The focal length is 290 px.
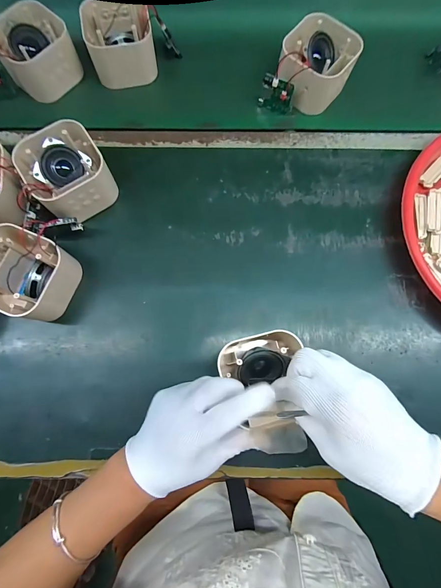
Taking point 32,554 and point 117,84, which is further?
point 117,84

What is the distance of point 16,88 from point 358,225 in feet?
1.678

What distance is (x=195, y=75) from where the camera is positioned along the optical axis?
462 mm

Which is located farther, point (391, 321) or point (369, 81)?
point (369, 81)

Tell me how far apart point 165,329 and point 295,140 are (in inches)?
12.35

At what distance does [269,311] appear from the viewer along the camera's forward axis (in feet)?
1.182

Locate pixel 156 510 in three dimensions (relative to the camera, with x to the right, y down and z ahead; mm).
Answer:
(-99, 335, 441)

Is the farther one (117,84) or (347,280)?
(117,84)

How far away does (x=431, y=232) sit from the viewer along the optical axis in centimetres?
38.1

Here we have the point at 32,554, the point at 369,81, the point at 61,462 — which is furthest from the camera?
the point at 369,81

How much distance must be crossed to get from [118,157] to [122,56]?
137 mm

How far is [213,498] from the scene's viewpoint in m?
0.380

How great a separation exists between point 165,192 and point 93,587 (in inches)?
21.33

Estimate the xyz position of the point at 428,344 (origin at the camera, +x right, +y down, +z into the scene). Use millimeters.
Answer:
(248, 60, 357)

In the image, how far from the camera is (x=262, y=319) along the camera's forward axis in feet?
1.169

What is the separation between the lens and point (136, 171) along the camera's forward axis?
1.294 feet

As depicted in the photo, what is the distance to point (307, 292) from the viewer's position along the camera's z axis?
369mm

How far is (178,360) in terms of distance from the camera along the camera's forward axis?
340mm

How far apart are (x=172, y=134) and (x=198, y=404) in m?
0.360

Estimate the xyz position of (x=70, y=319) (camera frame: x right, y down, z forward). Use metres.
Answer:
(-0.184, 0.031, 0.352)

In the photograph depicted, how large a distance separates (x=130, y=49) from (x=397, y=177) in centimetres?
39.3

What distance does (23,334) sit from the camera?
344 millimetres

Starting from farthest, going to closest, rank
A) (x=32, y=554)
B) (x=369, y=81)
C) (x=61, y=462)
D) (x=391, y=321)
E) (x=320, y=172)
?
(x=369, y=81)
(x=320, y=172)
(x=391, y=321)
(x=61, y=462)
(x=32, y=554)
